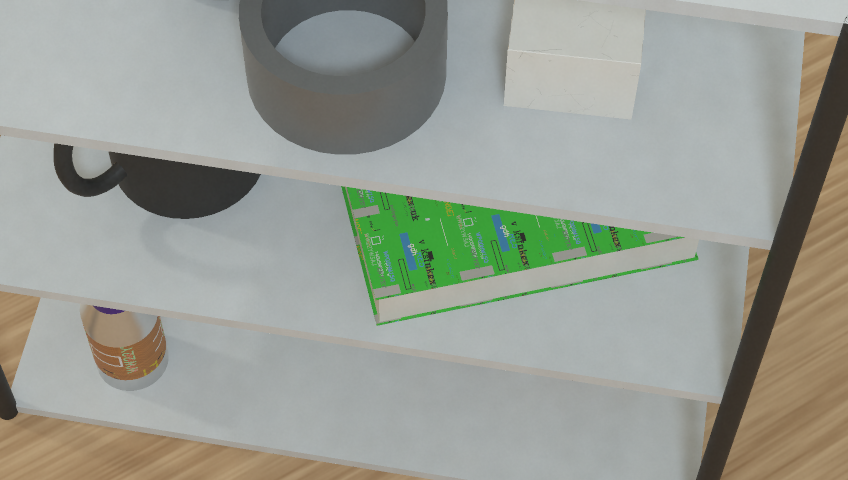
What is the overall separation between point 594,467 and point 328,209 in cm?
24.2

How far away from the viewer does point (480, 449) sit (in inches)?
44.43

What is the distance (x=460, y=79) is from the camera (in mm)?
881

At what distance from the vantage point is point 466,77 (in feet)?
2.891

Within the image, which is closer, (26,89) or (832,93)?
(832,93)

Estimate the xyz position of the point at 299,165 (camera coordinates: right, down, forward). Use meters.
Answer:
(-0.058, -0.035, 0.854)

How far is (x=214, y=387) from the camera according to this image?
115.0 cm

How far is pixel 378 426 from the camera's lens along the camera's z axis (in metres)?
1.136

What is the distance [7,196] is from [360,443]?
26.6cm

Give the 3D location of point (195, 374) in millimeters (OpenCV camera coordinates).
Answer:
(-145, 85, 1155)

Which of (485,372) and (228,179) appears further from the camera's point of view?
(485,372)

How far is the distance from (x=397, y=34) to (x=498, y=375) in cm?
32.6

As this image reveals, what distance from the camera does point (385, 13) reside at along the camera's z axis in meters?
0.897

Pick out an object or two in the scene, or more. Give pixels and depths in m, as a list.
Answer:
- block [574, 57]: 0.833 m
- bottle [125, 346]: 1.099 m

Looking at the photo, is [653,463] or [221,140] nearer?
[221,140]

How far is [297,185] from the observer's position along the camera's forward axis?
3.408 ft

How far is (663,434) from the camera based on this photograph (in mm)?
1135

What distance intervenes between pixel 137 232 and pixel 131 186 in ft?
0.086
